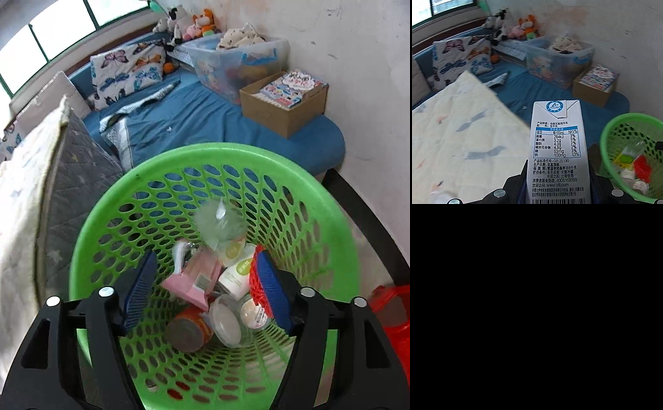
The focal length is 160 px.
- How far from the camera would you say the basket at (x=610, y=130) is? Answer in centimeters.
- 34.8 cm
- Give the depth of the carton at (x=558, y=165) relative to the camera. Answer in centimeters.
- 9.4 cm
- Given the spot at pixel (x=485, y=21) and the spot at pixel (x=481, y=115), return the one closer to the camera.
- The spot at pixel (x=481, y=115)
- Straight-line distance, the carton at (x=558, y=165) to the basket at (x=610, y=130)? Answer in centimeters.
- 30.5 cm
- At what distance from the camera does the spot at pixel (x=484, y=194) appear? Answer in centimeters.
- 21.1 cm
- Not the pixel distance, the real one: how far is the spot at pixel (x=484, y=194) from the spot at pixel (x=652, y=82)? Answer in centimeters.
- 97.1 cm
